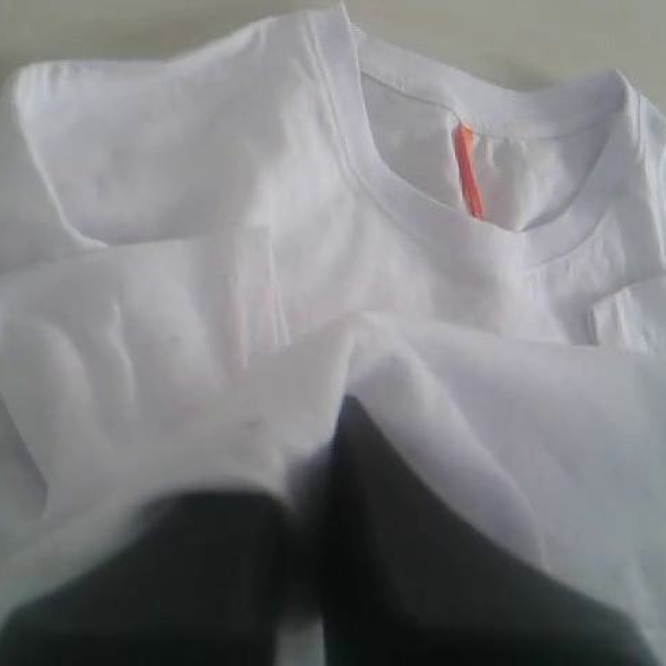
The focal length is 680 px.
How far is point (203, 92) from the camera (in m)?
0.245
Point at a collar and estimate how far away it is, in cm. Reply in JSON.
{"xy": [537, 239], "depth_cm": 31.6}
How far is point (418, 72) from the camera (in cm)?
30.3
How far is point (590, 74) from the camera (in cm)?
35.0
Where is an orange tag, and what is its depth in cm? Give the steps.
Position in the image: (466, 168)
Endpoints: (462, 123), (473, 216)
Size in pixels = √((473 - 462)² + (216 - 123)²) = 94 px
Actual size ≈ 4.3 cm
Depth = focal length × actual size / size in pixels = 680 × 4.3 / 94 = 31.1 cm
